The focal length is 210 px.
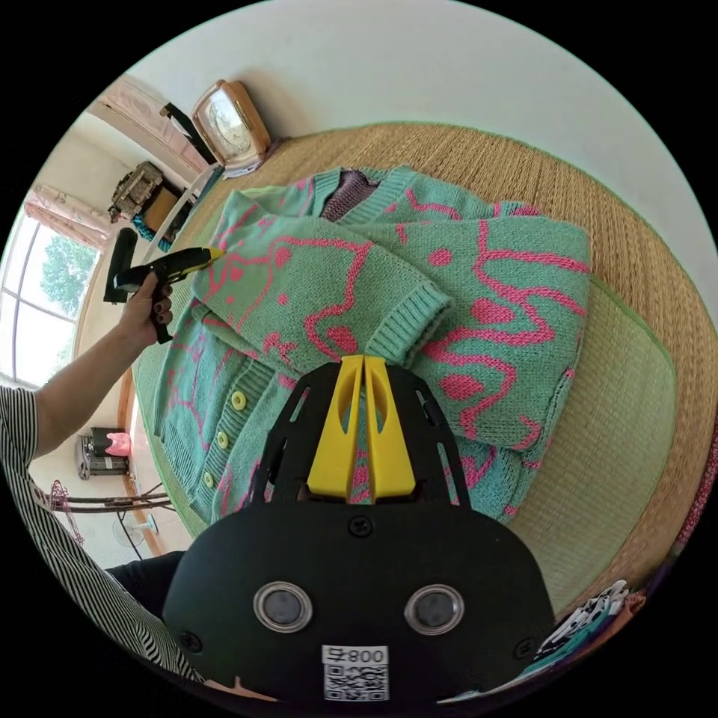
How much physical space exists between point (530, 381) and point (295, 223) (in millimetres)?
279

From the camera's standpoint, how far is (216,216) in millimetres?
406

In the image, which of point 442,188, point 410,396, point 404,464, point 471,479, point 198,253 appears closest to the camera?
point 404,464

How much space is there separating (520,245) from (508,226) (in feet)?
0.071

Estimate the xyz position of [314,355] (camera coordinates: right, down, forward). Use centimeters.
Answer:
(-3.9, -0.8, 16.7)

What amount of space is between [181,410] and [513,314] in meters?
0.465

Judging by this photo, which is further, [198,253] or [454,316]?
[198,253]

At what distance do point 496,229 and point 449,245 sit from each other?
0.046 meters

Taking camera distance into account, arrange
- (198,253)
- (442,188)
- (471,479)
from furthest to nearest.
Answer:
1. (198,253)
2. (442,188)
3. (471,479)

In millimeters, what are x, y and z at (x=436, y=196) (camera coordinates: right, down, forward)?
(80, -183, 177)

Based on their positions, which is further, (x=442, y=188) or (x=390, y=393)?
(x=442, y=188)

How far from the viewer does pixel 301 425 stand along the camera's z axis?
7.7 cm

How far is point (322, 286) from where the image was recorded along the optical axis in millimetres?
176

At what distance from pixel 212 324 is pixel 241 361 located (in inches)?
2.98

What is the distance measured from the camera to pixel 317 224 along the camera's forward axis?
0.194m

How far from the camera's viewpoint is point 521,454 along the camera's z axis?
0.389 ft

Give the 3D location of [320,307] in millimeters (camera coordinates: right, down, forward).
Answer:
(-36, -49, 173)

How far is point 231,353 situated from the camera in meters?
0.236

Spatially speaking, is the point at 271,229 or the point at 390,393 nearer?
the point at 390,393

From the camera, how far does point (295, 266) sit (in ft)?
0.624

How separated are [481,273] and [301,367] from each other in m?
0.164

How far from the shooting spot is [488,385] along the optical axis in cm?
12.8

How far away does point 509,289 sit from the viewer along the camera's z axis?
0.423 feet
